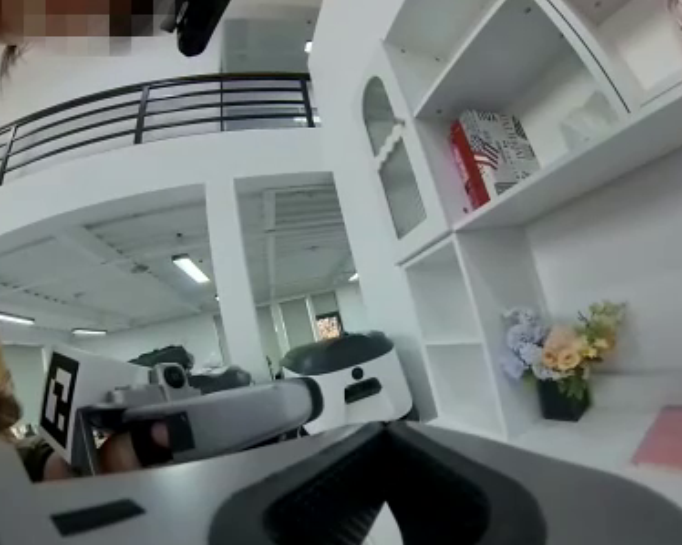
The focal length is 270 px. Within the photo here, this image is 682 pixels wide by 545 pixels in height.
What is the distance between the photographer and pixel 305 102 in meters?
2.44

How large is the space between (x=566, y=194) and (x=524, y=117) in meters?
0.27

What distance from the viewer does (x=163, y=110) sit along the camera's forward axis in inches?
84.46

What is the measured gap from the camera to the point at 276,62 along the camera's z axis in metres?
3.96

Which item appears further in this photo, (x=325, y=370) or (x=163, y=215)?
(x=163, y=215)

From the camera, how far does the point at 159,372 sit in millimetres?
181

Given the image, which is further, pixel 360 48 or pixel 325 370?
pixel 360 48

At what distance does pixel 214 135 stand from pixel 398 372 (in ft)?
6.97

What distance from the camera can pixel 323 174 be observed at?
218.3cm

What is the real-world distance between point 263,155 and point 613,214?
2.17 meters

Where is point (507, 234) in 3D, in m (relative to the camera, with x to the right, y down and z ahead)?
(0.418, -0.101, 0.613)

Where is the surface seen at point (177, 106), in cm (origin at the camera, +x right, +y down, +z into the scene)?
(-152.2, -148.5, 219.1)

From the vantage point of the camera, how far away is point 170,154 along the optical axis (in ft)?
6.19

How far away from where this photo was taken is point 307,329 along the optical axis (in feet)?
15.82

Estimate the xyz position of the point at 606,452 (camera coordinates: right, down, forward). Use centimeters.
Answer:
(45.9, 32.8, 29.5)

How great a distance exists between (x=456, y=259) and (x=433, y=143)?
0.41 meters

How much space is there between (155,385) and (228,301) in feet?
5.77

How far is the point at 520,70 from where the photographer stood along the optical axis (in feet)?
1.54

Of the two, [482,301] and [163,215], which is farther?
[163,215]

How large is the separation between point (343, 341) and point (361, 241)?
32.82 inches

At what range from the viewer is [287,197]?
2.65 m

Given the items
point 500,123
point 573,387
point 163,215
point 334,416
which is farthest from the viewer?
point 163,215

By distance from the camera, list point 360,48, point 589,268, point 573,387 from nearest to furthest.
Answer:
point 573,387
point 589,268
point 360,48
